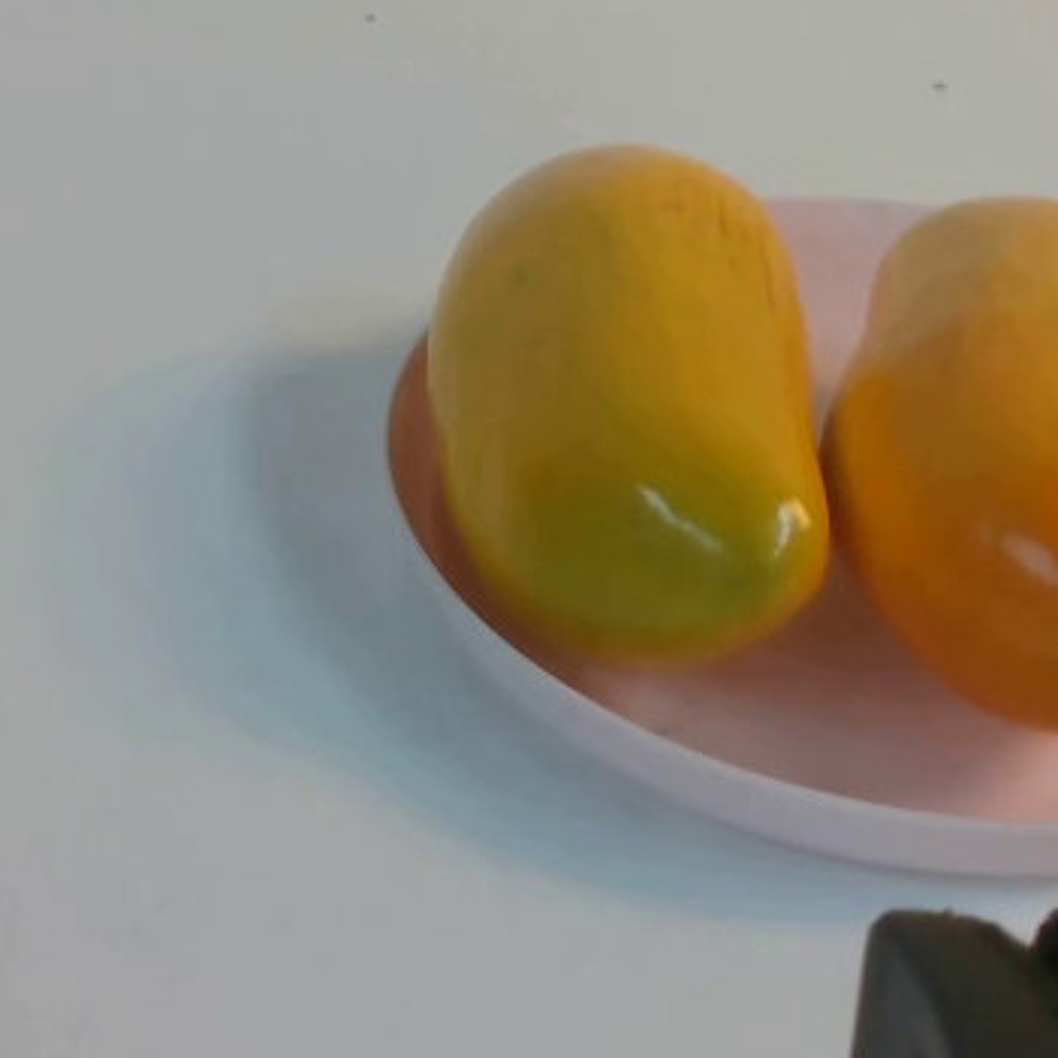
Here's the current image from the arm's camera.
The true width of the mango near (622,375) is 60 mm.
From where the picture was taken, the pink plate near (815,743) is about 294 mm away.
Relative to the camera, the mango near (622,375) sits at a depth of 282 mm.
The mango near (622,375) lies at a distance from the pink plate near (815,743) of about 68 mm.
